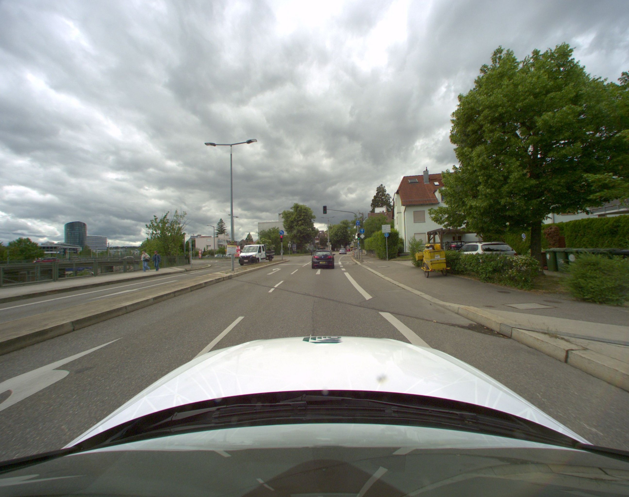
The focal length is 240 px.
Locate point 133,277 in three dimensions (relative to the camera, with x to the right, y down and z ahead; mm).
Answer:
(-11767, 1914, 14959)

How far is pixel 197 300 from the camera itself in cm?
714

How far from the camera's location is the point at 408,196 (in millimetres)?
29782

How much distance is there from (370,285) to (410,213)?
22.2 meters

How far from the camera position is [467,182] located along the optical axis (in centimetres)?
894

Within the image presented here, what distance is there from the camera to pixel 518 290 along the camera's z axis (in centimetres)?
724

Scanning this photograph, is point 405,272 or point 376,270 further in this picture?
point 376,270

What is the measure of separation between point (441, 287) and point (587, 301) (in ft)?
11.7

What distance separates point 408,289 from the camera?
8459 millimetres

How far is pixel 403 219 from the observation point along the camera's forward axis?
30.9 m

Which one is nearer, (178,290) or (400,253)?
(178,290)

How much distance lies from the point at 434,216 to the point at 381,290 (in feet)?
13.1

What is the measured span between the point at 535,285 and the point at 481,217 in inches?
103

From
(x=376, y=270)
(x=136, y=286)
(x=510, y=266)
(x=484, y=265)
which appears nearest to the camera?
(x=510, y=266)

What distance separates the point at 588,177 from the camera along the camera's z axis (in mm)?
6445

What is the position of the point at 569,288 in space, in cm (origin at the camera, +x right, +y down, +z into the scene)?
(592, 95, 555)

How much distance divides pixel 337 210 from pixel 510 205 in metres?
22.2

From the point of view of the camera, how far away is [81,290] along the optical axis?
11.3 meters

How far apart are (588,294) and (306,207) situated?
64.4 metres

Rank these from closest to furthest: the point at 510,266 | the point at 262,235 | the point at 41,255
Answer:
the point at 510,266, the point at 262,235, the point at 41,255

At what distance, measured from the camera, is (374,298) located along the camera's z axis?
726 centimetres

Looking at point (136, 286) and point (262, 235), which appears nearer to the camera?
point (136, 286)

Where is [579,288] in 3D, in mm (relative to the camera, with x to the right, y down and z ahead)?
(6056, 954, 5463)
